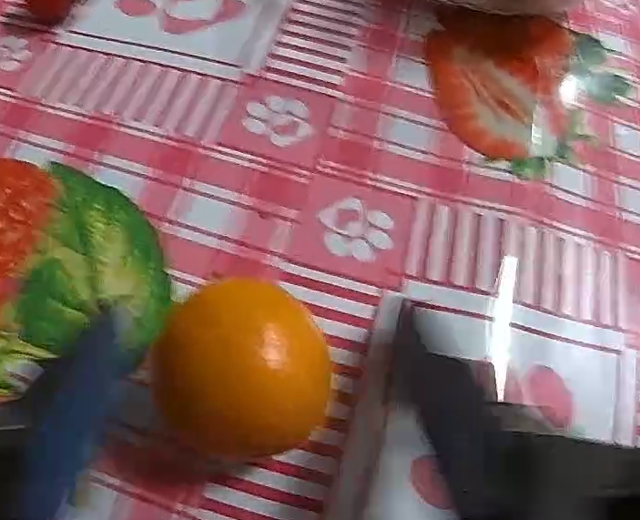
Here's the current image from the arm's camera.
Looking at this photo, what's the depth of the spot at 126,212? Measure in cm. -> Approximately 13.7 centimeters.
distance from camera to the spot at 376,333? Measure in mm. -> That's 131 millimeters.
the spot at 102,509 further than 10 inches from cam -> Nope.
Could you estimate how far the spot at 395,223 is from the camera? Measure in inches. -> Approximately 5.7 inches.
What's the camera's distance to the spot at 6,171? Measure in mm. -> Looks like 138 millimeters.
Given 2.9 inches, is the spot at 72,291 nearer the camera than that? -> Nope.
